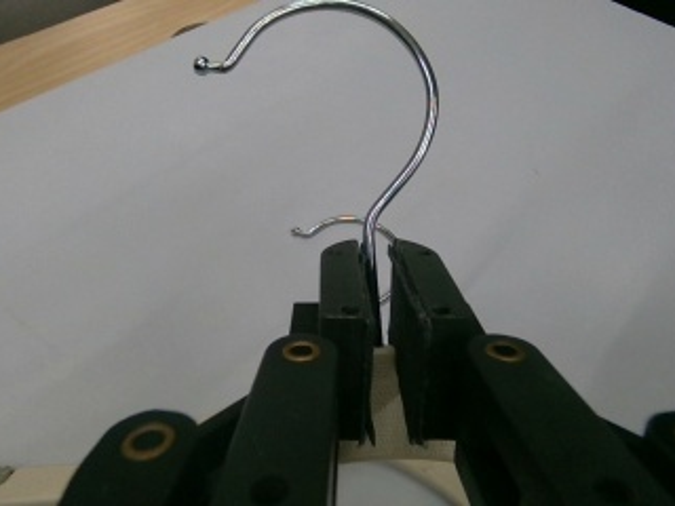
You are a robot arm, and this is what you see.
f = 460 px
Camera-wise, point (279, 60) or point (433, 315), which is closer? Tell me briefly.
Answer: point (433, 315)
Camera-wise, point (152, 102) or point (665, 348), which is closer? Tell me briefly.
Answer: point (665, 348)
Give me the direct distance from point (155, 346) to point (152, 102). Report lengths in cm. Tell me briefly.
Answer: I'd say 14.4 centimeters.
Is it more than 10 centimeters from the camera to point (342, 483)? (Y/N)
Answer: Y
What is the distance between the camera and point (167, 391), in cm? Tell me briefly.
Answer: Somewhere near 16.2 centimeters.
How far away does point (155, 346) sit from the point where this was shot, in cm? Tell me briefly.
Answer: Depth: 17.1 centimeters.
